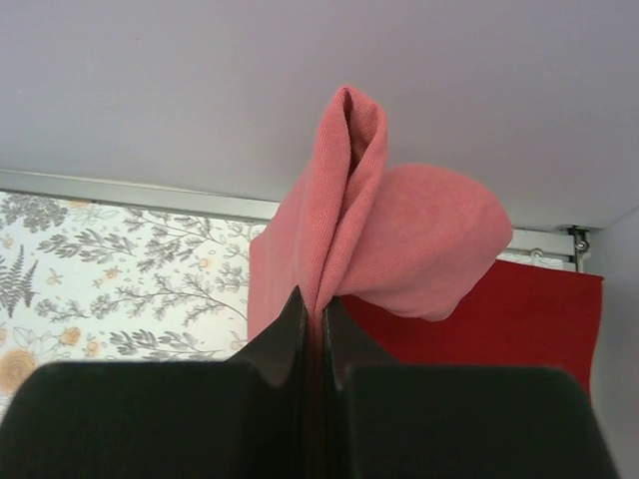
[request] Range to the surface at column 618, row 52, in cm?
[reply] 19.5 cm.
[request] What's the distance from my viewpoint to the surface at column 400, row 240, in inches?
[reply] 5.6 in.
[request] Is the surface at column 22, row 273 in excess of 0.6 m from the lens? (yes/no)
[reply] No.
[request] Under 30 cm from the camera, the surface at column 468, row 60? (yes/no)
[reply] Yes.
